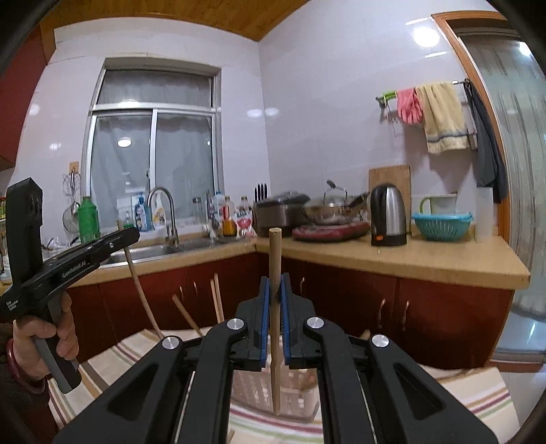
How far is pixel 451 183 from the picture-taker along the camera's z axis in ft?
2.362

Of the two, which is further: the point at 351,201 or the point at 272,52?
the point at 272,52

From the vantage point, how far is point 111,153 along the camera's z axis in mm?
1148

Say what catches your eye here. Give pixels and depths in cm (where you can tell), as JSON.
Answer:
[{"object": "light wooden chopstick", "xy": [274, 307]}, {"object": "striped cloth", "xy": [470, 399]}, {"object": "basket", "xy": [255, 388], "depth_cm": 26.0}]

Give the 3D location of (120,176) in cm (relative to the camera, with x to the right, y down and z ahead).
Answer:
(-115.3, -40.3, 121.6)

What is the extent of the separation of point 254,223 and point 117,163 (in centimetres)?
116.7

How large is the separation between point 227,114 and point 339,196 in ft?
4.069

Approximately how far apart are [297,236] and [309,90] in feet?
3.741

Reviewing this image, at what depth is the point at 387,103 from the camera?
85.8 centimetres

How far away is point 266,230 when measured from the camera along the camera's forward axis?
1.178 m

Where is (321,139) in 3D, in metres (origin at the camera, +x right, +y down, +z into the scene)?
(0.322, -0.620, 1.318)

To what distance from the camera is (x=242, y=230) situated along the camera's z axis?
127.9 centimetres

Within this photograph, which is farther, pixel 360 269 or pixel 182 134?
pixel 182 134

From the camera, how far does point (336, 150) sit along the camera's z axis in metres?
1.241

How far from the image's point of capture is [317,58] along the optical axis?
116.5 centimetres

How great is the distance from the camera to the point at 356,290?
62.2 centimetres

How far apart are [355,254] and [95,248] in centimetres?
65.9

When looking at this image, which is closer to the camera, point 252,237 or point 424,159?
point 424,159
